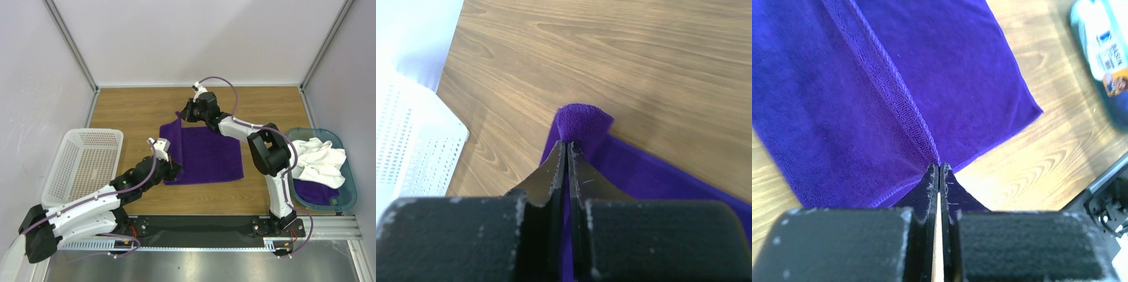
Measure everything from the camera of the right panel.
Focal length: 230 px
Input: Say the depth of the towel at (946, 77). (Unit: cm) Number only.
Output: 31.8
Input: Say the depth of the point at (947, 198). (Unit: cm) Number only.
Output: 8.9
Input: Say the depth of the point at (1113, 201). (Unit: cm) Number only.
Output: 40.2
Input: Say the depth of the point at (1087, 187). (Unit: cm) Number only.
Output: 40.3
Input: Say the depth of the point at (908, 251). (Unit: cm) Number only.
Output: 3.6
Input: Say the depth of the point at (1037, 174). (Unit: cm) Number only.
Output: 35.9
